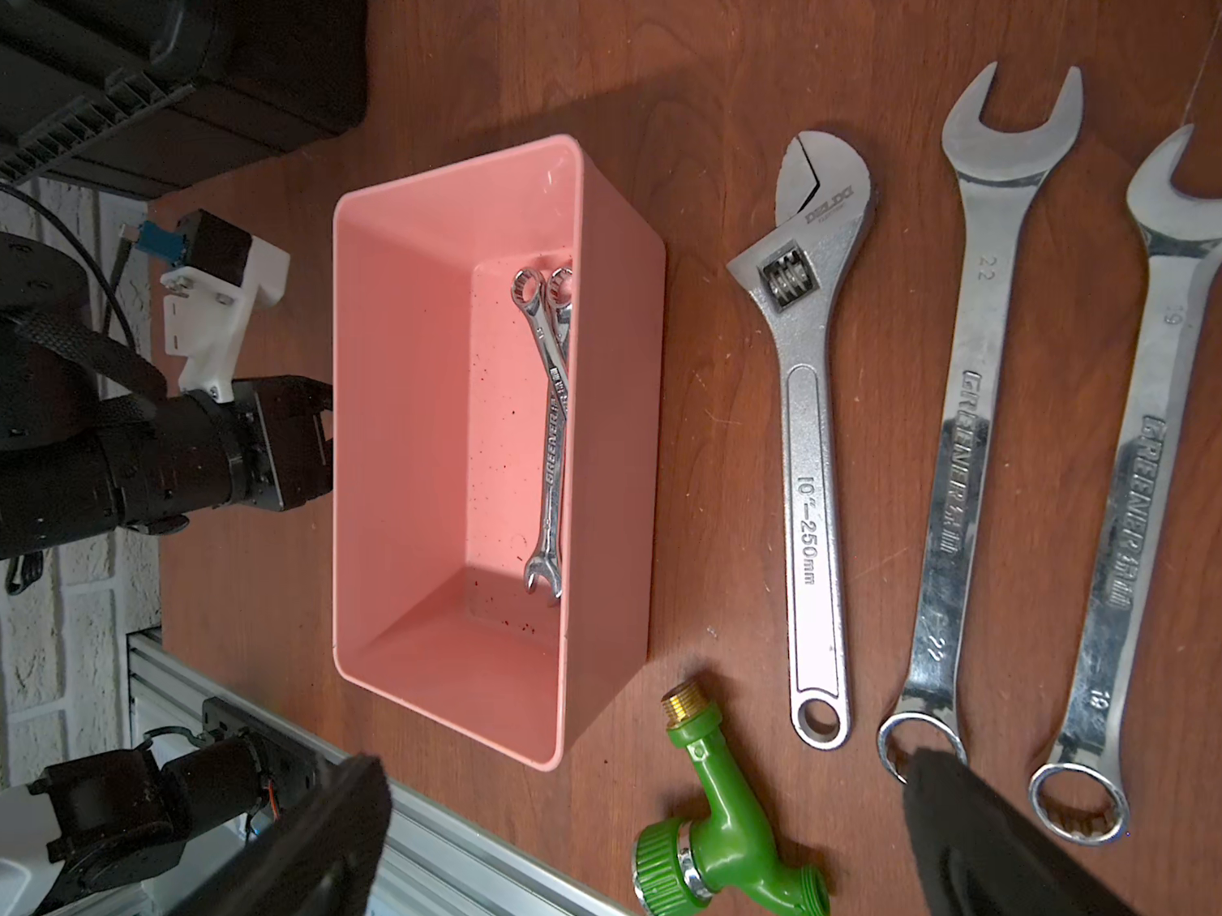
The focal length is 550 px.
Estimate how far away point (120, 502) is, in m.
0.264
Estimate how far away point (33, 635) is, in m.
0.568
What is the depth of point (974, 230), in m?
0.200
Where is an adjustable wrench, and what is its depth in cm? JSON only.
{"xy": [792, 268], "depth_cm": 22.9}
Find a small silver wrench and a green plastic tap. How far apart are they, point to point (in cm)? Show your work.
Small silver wrench: at (543, 565), depth ≈ 31.7 cm
Green plastic tap: at (695, 859), depth ≈ 25.0 cm
Gap across the image ≈ 14.3 cm
Depth gap = 31.7 − 25.0 = 6.7 cm
Total distance = √(gap across the image² + depth gap²) = √(14.3² + 6.7²) = 15.8 cm
